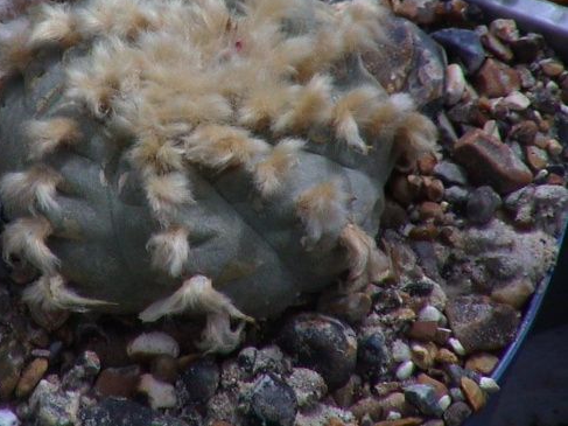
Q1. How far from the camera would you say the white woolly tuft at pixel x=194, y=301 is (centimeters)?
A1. 17.1 cm

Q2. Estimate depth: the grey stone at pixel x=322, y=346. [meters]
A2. 0.182 m

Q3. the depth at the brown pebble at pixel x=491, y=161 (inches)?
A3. 7.8 in

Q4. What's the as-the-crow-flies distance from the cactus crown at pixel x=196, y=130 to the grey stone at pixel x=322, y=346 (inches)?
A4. 1.5 in

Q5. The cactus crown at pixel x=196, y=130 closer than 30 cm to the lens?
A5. Yes

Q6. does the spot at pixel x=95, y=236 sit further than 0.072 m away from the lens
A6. Yes

